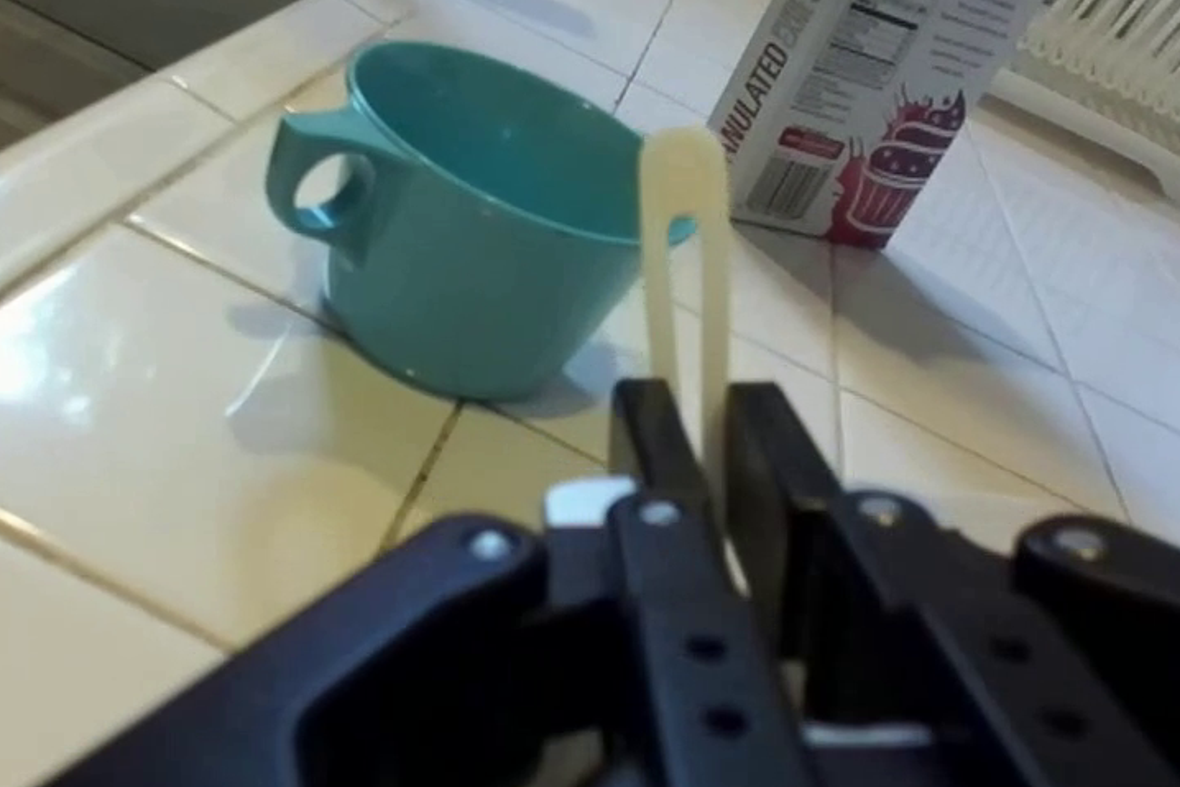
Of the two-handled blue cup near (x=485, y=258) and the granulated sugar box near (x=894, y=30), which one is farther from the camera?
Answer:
granulated sugar box
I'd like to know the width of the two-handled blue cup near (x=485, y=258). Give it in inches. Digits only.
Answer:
3.6
